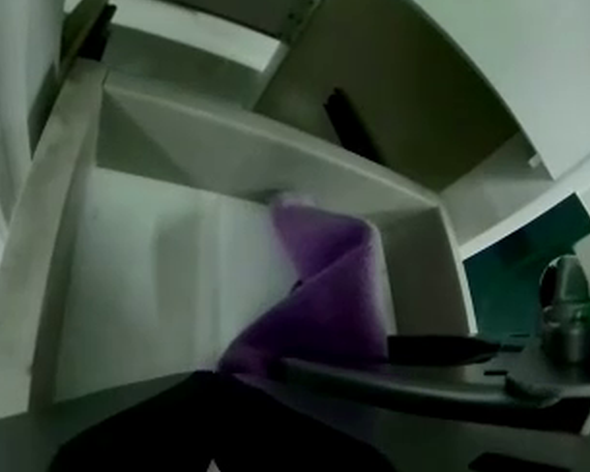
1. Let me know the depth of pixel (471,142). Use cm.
about 22.9 centimeters
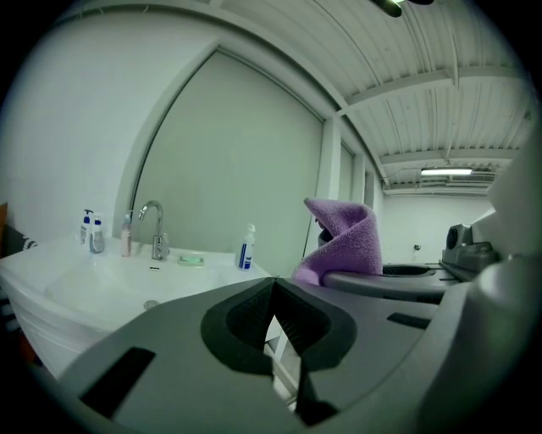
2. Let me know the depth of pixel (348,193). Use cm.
about 198.2 centimeters
